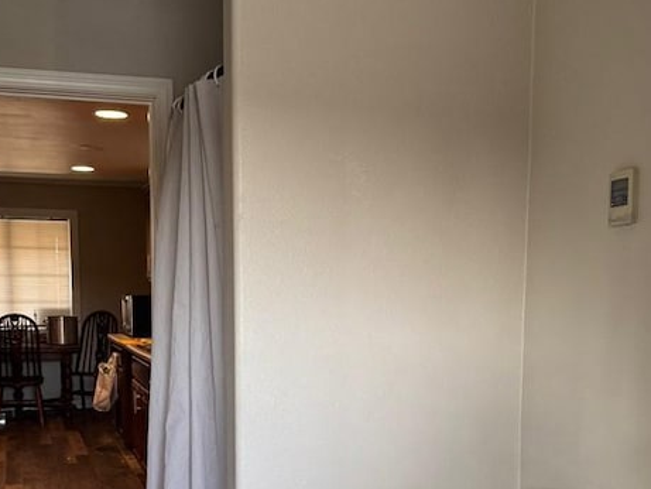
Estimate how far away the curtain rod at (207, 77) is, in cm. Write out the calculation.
Endpoints: (173, 106), (225, 69)
Real size ~ 18.1 cm
Size in pixels = sqrt((225 - 173)**2 + (106 - 69)**2) = 64 px
Focal length ~ 840 px
Distance from the camera = focal length * real size / size in pixels = 840 * 18.1 / 64 = 237.6 cm
